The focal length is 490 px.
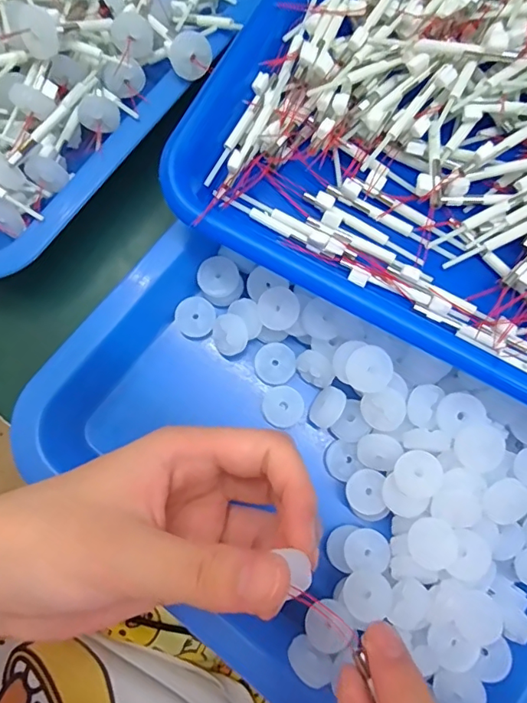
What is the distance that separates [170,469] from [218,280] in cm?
10.9

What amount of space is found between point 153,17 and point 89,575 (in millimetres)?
274

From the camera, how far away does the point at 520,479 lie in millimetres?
219

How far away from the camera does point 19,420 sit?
224 millimetres

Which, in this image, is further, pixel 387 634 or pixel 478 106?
pixel 478 106

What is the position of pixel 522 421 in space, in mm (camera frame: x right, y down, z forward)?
(120, 33, 229)

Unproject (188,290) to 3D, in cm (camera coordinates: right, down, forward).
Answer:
(-4.0, -3.2, 25.9)

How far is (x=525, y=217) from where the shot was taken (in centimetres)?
22.0

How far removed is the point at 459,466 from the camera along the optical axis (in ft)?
0.728

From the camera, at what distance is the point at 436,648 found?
0.695 ft

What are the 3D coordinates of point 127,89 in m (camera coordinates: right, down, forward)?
(-0.074, -0.142, 0.267)

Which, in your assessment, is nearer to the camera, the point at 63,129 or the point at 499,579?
the point at 499,579

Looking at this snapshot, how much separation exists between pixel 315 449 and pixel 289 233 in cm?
10.9

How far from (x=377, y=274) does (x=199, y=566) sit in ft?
0.478

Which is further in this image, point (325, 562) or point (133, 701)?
point (133, 701)

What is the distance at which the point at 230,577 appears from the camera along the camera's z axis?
0.139 metres

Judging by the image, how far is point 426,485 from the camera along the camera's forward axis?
0.721ft

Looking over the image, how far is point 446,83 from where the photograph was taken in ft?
0.708

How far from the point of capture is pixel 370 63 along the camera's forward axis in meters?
0.223

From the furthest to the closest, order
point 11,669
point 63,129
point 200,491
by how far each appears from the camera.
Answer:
point 11,669, point 63,129, point 200,491

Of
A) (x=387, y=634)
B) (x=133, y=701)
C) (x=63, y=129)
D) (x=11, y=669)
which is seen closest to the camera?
(x=387, y=634)

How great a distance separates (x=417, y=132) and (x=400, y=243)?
4.9 centimetres

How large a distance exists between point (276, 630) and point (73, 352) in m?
0.151
